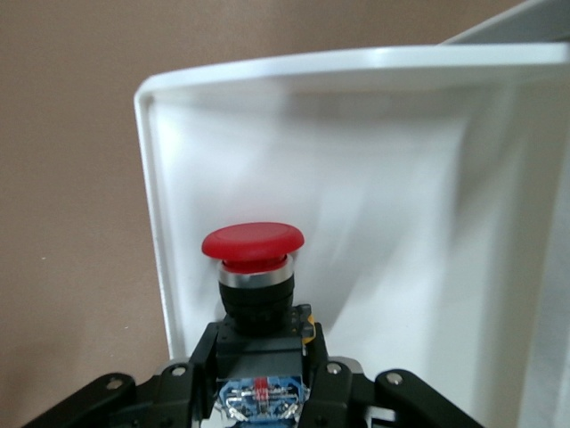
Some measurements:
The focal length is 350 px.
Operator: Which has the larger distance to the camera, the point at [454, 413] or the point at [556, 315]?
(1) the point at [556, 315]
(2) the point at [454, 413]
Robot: (1)
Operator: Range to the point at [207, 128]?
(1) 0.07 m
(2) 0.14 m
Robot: (2)
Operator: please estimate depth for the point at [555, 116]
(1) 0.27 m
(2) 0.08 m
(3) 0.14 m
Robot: (3)
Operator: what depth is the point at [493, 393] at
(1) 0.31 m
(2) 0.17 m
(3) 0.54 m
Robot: (2)
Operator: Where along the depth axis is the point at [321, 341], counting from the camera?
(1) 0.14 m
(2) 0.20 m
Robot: (1)
